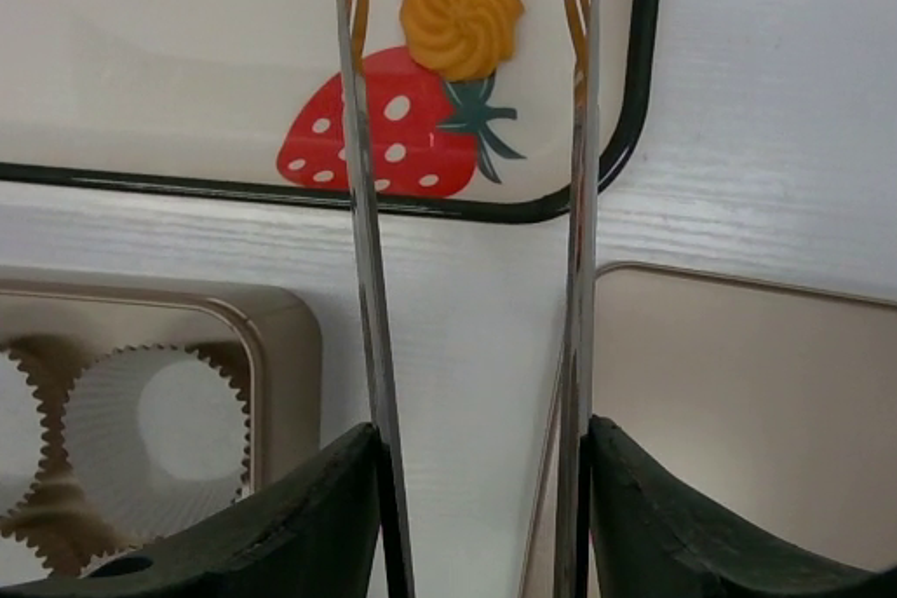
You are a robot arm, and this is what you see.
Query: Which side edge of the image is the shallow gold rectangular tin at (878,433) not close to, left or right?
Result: Left.
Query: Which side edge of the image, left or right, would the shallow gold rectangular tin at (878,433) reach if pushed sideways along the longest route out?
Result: Left.
